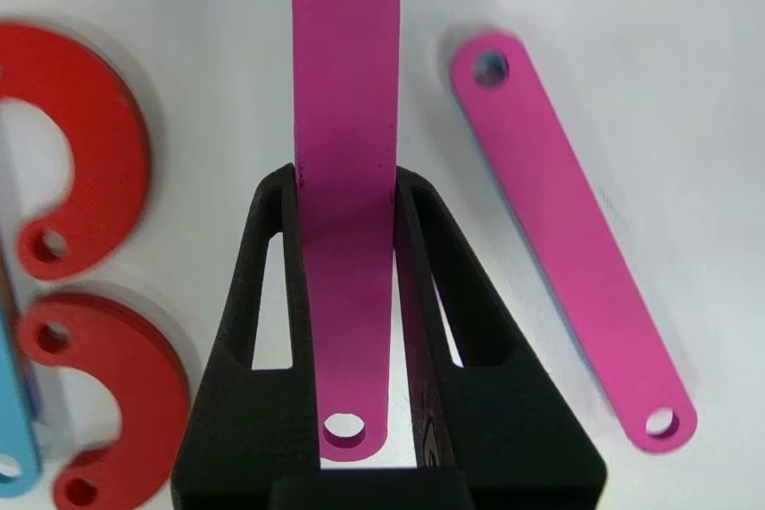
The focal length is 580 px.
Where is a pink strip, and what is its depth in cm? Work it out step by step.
Pixel: (510, 112)
Opposite edges: (474, 39), (670, 450)
Span in the image = sqrt((670 - 474)**2 + (450 - 39)**2) = 455 px
Physical span ~ 12.8 cm
Depth = focal length * physical span / span in the image = 580 * 12.8 / 455 = 16.3 cm
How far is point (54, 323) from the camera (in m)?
0.17
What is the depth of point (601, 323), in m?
0.16
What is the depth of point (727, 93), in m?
0.15
